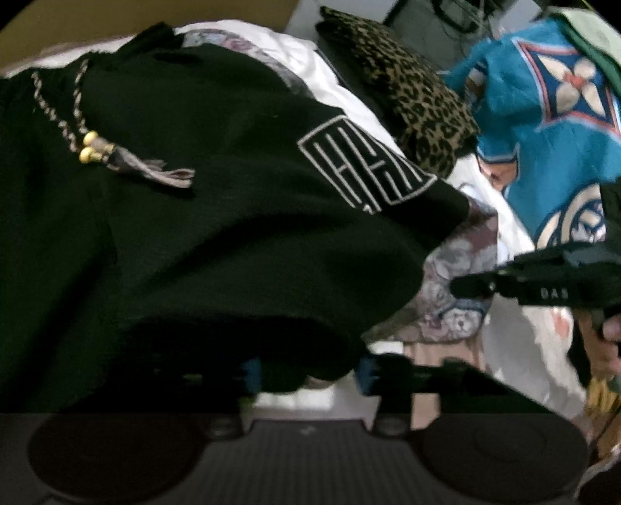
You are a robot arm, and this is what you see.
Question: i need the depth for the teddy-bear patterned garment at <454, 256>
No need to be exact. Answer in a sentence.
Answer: The camera sees the teddy-bear patterned garment at <454, 256> at a depth of 21 centimetres.

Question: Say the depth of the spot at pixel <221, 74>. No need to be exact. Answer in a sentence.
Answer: Relative to the camera, the spot at pixel <221, 74> sits at a depth of 21 centimetres.

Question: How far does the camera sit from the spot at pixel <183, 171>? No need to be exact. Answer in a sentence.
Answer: Relative to the camera, the spot at pixel <183, 171> sits at a depth of 14 centimetres.

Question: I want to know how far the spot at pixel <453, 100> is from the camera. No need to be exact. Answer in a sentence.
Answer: The camera is separated from the spot at pixel <453, 100> by 34 centimetres.

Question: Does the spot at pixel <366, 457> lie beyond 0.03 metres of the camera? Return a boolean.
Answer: True

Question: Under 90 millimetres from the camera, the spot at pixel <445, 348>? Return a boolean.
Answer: False

